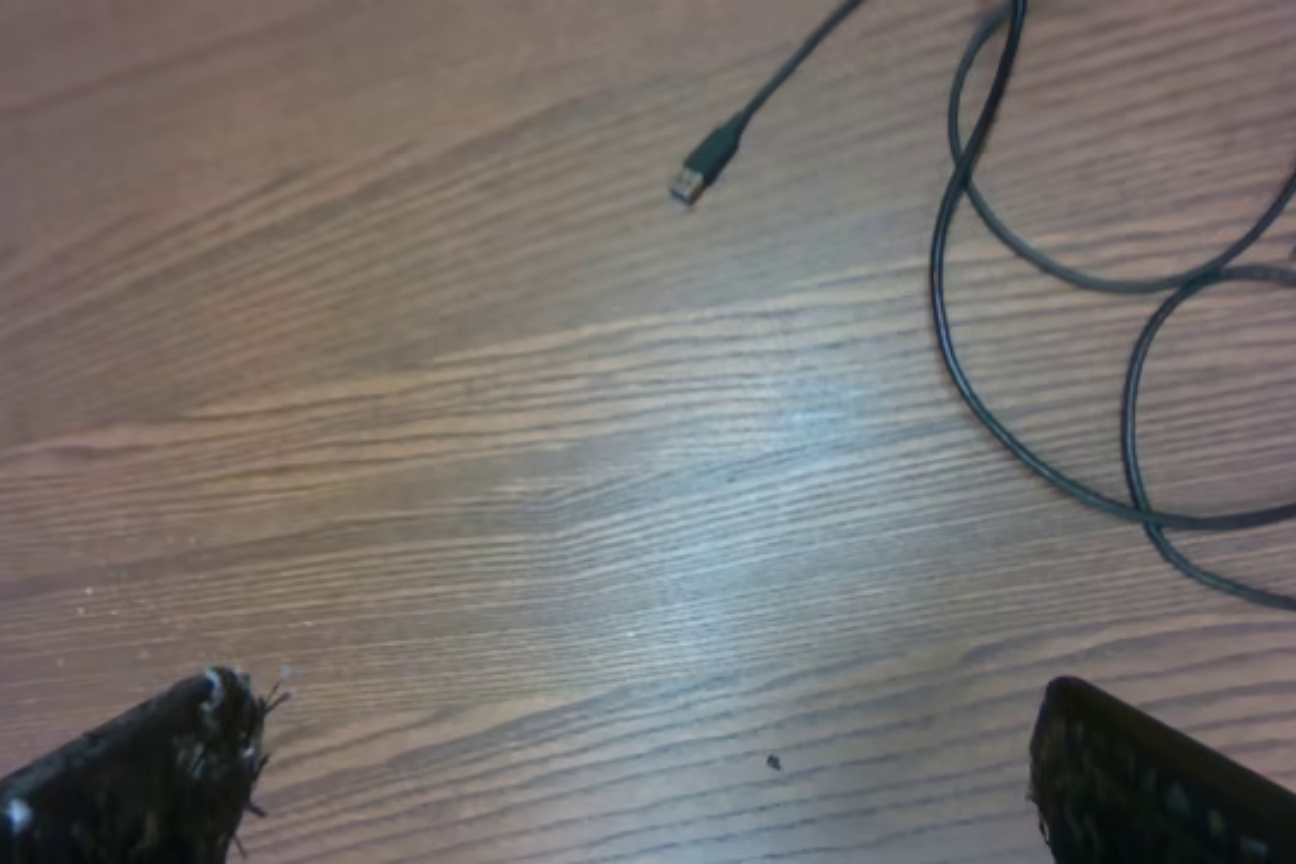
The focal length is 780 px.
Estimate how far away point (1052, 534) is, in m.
0.31
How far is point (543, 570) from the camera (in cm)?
35.3
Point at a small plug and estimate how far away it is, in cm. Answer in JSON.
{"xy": [699, 171], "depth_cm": 36.1}
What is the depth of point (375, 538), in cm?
37.2
